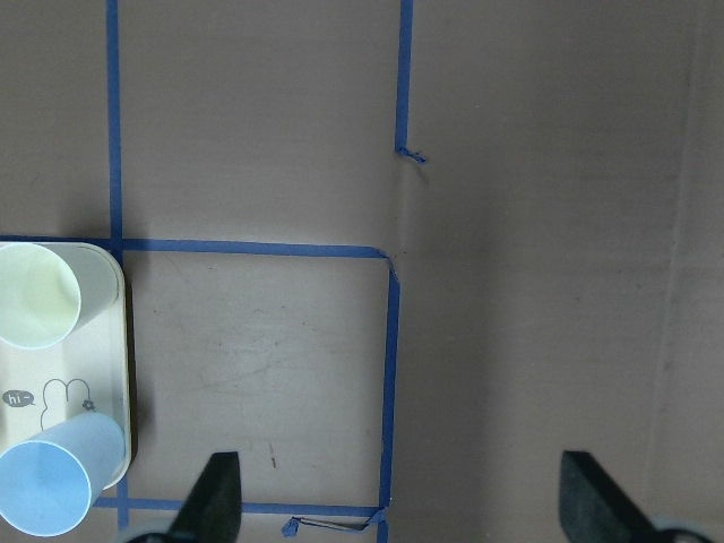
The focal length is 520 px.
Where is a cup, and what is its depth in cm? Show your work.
Position in the image: (57, 472)
Edge pixels: (42, 432), (82, 518)
Apparent size = sqrt((82 - 42)^2 + (518 - 432)^2) = 95 px
Actual size ≈ 7.5 cm
Depth = focal length * actual size / apparent size = 520 * 7.5 / 95 = 41.1 cm
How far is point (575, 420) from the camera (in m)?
0.47
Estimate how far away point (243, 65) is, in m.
0.43
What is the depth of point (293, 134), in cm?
43.8
